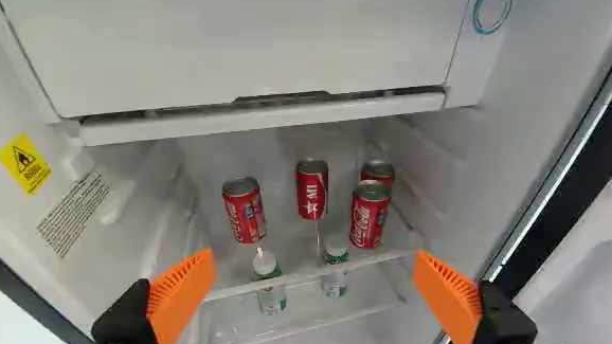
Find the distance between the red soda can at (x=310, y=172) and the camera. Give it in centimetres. 42.0 cm.
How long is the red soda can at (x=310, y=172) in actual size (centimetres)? Estimated 11.1 cm.
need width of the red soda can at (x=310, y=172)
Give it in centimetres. I'd estimate 5.3 cm.
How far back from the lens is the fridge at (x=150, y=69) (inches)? The fridge at (x=150, y=69) sits about 7.0 in away.
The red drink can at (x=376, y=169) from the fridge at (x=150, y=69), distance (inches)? Straight line: 13.1 in.
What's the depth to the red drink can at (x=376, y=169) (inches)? Roughly 16.7 in from the viewpoint.
